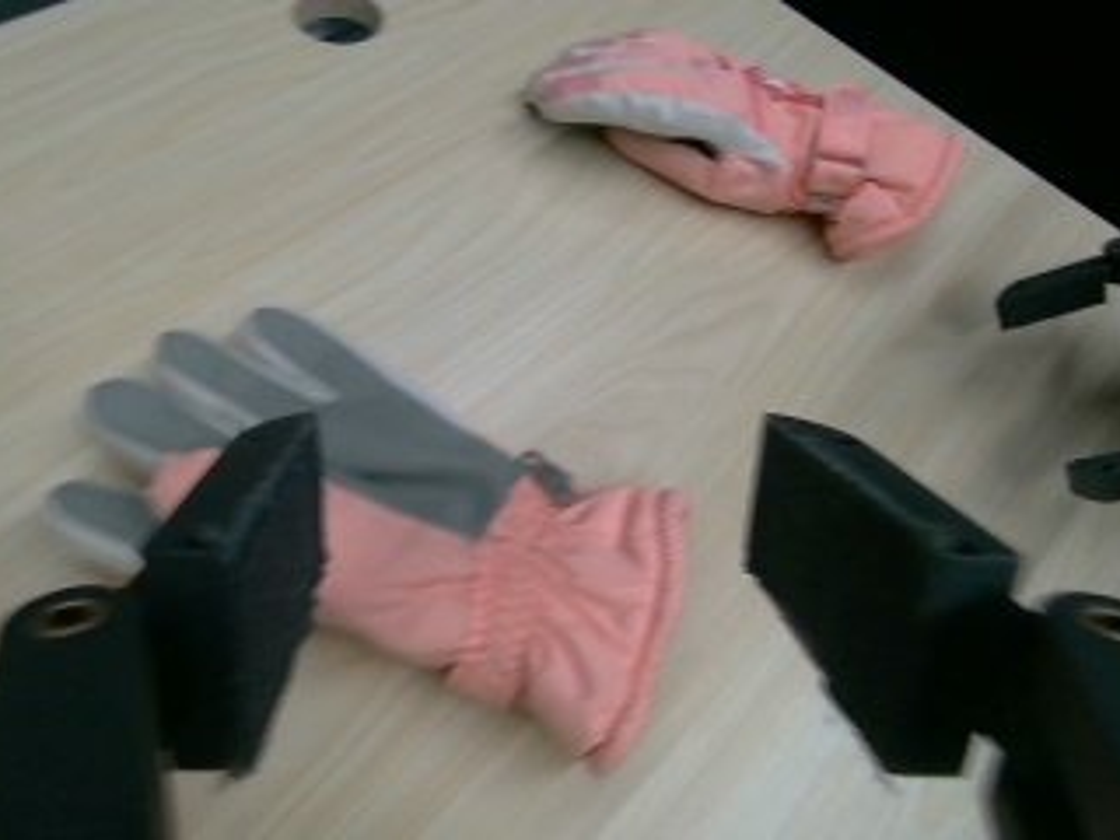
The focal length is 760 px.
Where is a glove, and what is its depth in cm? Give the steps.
Pixel: (768, 148)
Edges: (572, 47), (932, 211)
Span in the image = √((932 − 572)² + (211 − 47)²) = 396 px
Actual span ≈ 19.0 cm
Depth = focal length × actual span / span in the image = 760 × 19.0 / 396 = 36.5 cm
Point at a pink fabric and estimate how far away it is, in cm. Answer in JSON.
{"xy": [537, 607], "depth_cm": 23.4}
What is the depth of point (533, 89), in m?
0.378
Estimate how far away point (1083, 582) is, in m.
0.313
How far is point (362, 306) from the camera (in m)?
0.328
